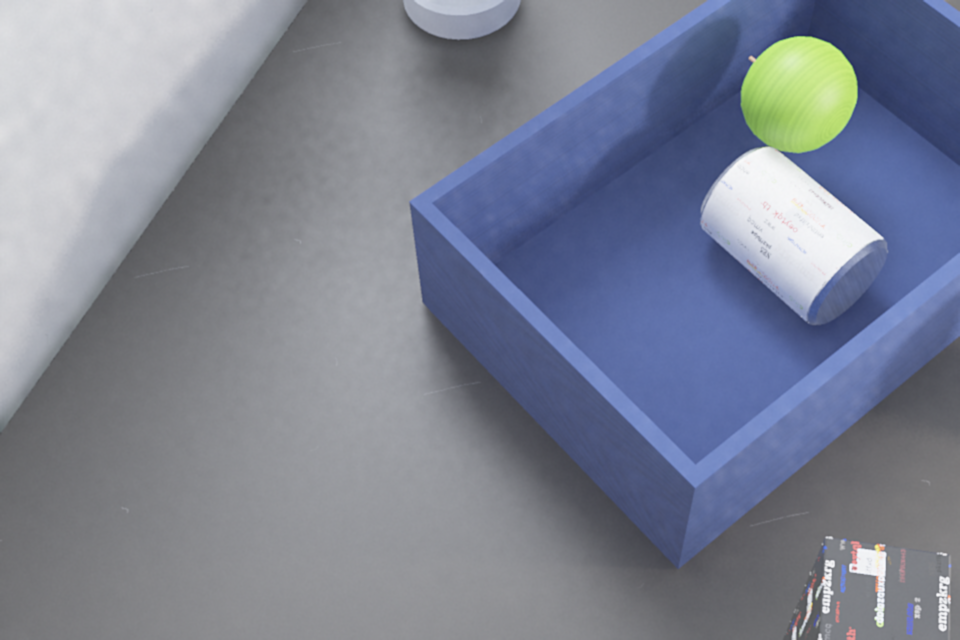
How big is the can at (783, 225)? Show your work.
Real size: about 12.6 cm
Edges: (723, 172), (861, 295)
Size in the image = sqrt((861 - 723)^2 + (295 - 172)^2) = 185 px
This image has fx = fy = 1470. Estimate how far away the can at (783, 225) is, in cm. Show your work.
Distance = focal length * real size / size in the image = 1470 * 12.6 / 185 = 100.1 cm
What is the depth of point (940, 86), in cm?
103.9
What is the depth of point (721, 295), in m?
1.022
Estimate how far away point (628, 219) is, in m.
1.059
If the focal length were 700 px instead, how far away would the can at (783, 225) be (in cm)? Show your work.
Distance = focal length * real size / size in the image = 700 * 12.6 / 185 = 47.7 cm
